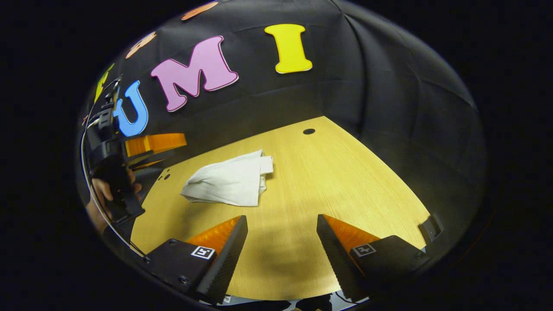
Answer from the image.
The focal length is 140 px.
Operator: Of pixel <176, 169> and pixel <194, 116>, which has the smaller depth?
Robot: Pixel <194, 116> sits closer.
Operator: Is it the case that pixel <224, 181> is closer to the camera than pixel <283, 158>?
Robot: yes
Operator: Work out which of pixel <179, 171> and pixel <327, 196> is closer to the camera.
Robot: Going with pixel <327, 196>.
